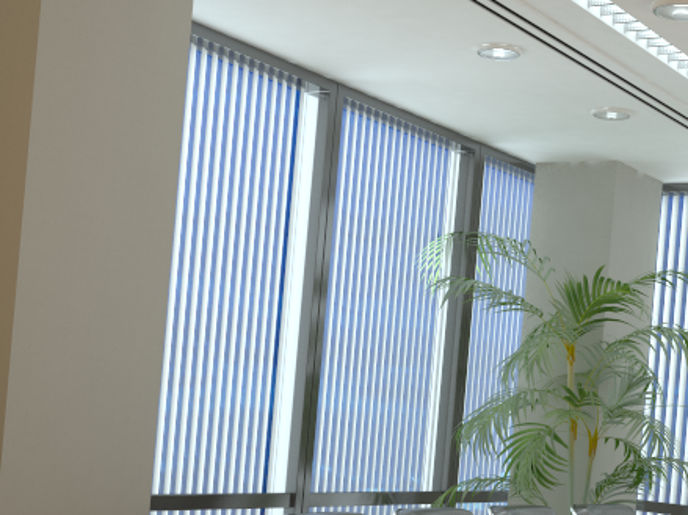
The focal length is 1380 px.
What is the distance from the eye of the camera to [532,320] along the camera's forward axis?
937cm

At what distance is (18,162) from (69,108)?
0.97 feet

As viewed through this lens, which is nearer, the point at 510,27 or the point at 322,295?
the point at 510,27

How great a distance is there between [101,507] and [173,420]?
1.48 m

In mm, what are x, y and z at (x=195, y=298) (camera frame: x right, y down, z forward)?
(-739, 207, 6902)

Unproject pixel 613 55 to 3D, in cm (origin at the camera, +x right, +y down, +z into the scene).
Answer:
(128, -95, 664)

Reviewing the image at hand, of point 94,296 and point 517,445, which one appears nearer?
point 94,296

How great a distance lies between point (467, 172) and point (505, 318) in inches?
48.3

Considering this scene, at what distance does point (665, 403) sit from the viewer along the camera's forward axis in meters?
9.80

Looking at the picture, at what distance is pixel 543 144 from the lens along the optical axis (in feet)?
29.2

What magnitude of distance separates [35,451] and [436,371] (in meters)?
4.23

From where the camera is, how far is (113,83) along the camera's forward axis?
5359mm

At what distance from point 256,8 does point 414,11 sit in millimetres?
734

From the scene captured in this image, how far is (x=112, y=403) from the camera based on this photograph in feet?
17.5

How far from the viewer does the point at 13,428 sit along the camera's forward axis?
16.2 feet

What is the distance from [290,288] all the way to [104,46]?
2.56 metres

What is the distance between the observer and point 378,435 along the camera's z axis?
8341 millimetres

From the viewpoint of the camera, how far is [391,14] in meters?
6.31

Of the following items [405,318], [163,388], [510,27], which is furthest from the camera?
[405,318]

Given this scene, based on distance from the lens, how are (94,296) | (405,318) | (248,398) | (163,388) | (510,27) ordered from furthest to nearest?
(405,318) → (248,398) → (163,388) → (510,27) → (94,296)

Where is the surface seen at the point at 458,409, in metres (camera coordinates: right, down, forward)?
(0.74, 0.98, 8.82)

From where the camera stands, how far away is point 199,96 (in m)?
6.92
